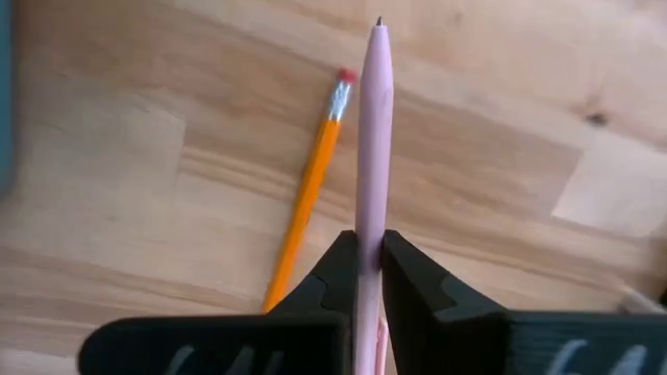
As for the pink pen @ <372, 135> and the orange pencil @ <307, 193>, the farther away is the orange pencil.
Straight-line distance, the pink pen @ <372, 135> to the orange pencil @ <307, 193>: 5.8cm.
Looking through the camera, the spot at <643, 115> is about 15.5cm away.
The range from the camera to the spot at <100, 63> is 12.5cm.
From the lens, the spot at <619, 22> is about 14.0cm away.
The distance separating the spot at <526, 78> and the spot at <619, 22> is roughly 4.4cm.
The estimated distance from the spot at <643, 115> to the spot at <460, 178> is 9.0cm.
The z-distance from the camera to the spot at <456, 103> is 14.4cm.
